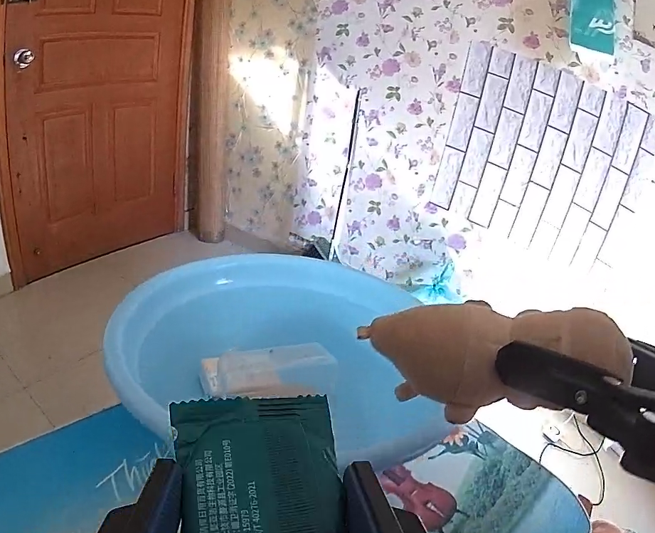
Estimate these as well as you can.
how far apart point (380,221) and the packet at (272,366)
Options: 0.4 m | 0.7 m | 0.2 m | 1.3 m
1.3 m
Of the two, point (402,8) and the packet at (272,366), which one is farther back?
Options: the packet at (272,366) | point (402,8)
point (402,8)
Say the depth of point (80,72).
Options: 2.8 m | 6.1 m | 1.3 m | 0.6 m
1.3 m
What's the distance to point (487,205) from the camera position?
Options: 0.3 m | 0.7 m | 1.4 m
1.4 m
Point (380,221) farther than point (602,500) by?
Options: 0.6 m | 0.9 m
0.6 m
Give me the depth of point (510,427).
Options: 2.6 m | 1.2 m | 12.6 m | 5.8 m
1.2 m
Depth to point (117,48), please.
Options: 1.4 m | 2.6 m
1.4 m
